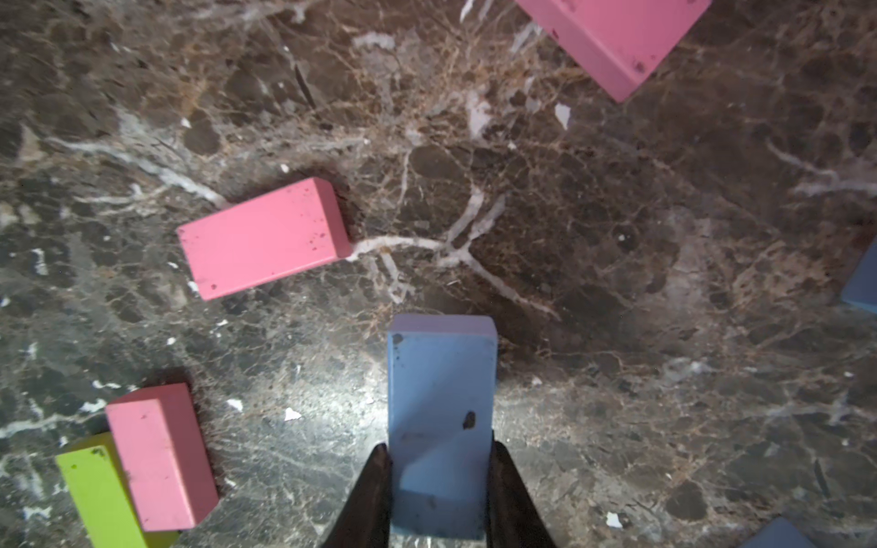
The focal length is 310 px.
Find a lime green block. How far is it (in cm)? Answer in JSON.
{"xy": [89, 465], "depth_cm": 14.2}
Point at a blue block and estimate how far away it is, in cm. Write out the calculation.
Pixel: (440, 349)
Edges: (389, 425), (491, 427)
Apparent size = √((491 - 389)² + (427 - 425)²) = 102 px
True size ≈ 2.7 cm
Depth = focal length · true size / apparent size = 310 · 2.7 / 102 = 8.2 cm
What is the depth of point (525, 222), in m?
0.118
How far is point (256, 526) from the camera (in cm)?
15.4
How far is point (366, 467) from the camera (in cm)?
8.2
